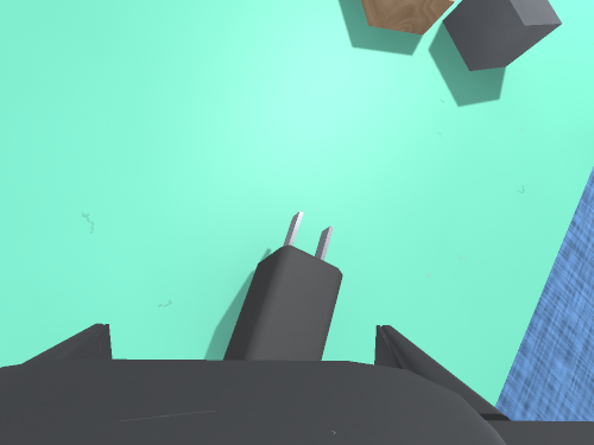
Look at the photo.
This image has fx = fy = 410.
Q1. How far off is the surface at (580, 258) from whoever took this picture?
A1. 9.3in.

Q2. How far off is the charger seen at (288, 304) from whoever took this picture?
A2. 4.9in.

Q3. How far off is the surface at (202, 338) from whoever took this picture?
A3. 5.4in.

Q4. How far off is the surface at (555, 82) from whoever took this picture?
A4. 11.5in.

